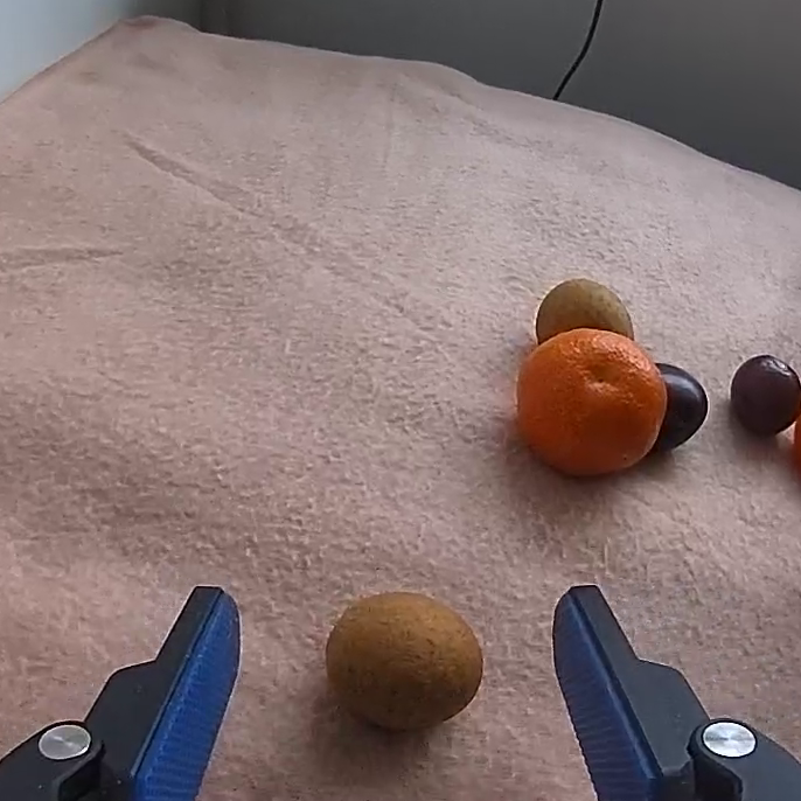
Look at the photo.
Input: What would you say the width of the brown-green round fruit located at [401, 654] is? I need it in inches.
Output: Looks like 1.1 inches.
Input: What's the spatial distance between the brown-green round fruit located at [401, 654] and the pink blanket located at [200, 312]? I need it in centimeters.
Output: Roughly 11.7 centimeters in a straight line.
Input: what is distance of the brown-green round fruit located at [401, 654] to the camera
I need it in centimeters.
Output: Estimated at 11.4 centimeters.
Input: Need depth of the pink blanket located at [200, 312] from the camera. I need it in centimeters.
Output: Close to 19.2 centimeters.
